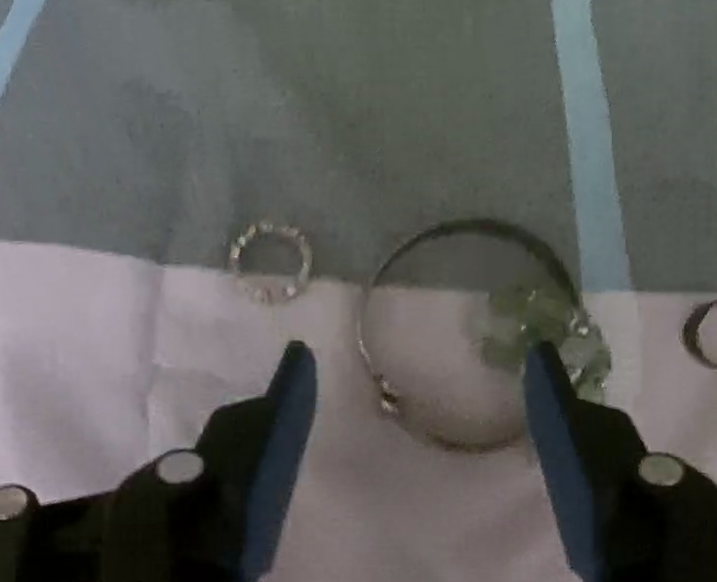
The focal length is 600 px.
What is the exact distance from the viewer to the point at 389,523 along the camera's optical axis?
5.34 inches

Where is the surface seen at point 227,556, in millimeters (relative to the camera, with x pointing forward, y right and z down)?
(70, -17, 34)

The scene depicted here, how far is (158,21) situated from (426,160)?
0.105 m

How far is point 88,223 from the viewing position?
0.524 feet

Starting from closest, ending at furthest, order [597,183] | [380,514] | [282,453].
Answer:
1. [282,453]
2. [380,514]
3. [597,183]

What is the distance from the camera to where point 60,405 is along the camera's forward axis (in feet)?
0.470

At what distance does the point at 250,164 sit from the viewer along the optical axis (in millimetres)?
165

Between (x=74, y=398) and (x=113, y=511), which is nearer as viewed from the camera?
(x=113, y=511)

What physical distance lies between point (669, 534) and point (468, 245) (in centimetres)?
10.5

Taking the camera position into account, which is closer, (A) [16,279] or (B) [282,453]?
(B) [282,453]

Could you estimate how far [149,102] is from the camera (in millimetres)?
172

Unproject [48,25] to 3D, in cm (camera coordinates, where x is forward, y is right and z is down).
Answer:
(18.4, -11.7, -9.2)

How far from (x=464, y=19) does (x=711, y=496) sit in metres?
0.166

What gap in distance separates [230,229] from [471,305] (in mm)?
67

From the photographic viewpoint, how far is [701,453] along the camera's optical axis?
13.8 centimetres

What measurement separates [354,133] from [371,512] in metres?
0.103

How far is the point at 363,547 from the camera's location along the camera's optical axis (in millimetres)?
134

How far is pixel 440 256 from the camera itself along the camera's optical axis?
0.157m

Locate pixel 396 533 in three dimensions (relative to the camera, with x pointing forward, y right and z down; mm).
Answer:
(135, 8, 58)

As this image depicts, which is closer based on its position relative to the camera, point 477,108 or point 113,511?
point 113,511

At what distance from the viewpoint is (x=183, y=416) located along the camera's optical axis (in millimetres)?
143

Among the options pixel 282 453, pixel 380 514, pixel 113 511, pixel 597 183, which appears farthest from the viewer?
pixel 597 183

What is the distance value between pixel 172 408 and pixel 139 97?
0.096 metres
